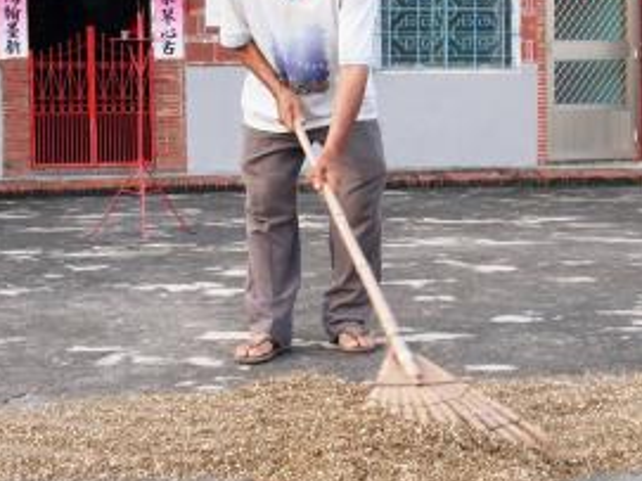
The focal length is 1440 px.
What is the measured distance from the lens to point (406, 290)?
6.41 metres

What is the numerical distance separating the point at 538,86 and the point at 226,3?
335 inches

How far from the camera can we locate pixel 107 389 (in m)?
4.39

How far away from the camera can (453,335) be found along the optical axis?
5.28 meters

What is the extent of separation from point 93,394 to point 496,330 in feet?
5.59

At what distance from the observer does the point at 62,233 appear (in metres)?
8.99

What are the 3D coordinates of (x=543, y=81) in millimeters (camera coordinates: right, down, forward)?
(2007, -1431, 12932)

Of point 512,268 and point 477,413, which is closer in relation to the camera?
point 477,413

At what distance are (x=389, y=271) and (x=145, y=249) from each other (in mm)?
1616

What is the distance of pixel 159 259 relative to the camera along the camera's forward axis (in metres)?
7.57

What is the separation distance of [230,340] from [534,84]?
822 centimetres

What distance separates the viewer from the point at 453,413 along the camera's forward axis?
355cm

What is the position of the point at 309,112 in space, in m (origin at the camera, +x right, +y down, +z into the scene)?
(-0.04, -0.43, 4.84)

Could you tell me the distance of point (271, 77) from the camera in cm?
475

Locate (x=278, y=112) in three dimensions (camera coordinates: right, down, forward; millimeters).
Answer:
(-142, -427, 4786)

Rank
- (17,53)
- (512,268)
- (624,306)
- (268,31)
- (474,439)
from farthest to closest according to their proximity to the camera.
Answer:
1. (17,53)
2. (512,268)
3. (624,306)
4. (268,31)
5. (474,439)

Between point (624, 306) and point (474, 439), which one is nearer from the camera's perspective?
point (474, 439)

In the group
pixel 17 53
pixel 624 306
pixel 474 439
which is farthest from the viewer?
pixel 17 53

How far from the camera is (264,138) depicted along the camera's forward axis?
16.0 feet

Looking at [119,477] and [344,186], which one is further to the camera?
[344,186]

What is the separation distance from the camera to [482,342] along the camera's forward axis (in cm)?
513

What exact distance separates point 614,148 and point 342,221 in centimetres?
937

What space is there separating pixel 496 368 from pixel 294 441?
1.27 metres
